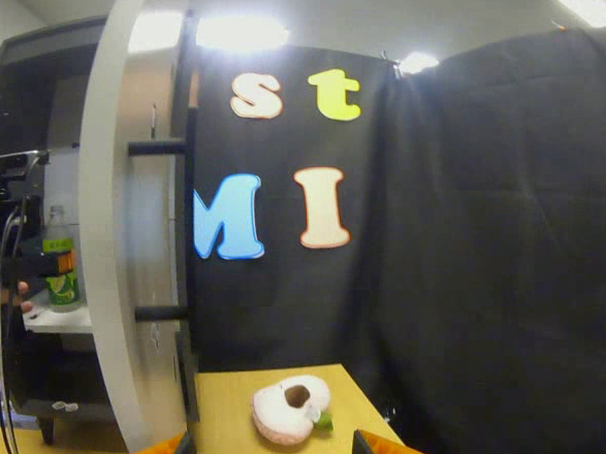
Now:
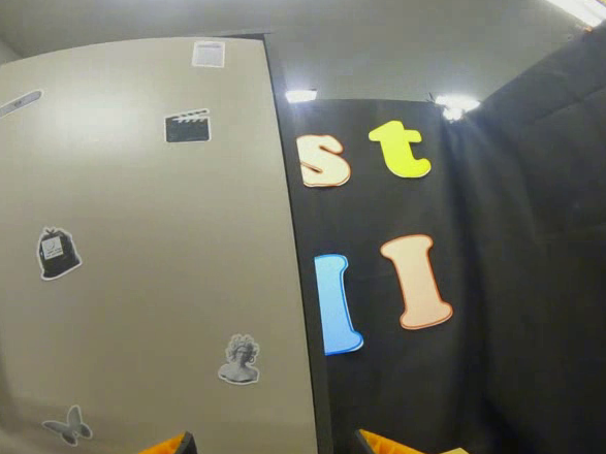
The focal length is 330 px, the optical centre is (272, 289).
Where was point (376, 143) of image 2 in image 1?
[313, 87]
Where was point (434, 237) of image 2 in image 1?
[345, 172]
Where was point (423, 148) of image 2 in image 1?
[358, 96]
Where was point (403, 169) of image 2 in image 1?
[332, 112]
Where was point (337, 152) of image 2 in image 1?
[274, 90]
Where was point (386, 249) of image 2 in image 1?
[299, 176]
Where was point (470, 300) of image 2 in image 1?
[368, 231]
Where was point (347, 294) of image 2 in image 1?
[255, 209]
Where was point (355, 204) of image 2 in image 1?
[280, 135]
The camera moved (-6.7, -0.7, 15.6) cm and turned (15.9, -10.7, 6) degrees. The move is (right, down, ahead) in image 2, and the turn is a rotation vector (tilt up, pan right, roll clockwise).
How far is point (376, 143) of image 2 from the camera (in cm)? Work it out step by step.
Same point in image 1: (313, 87)
Lens distortion: too large to triangulate
Depth ~ 89.0 cm
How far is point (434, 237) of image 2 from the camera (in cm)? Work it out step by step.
Same point in image 1: (345, 172)
Lens distortion: too large to triangulate
Depth ~ 83.2 cm
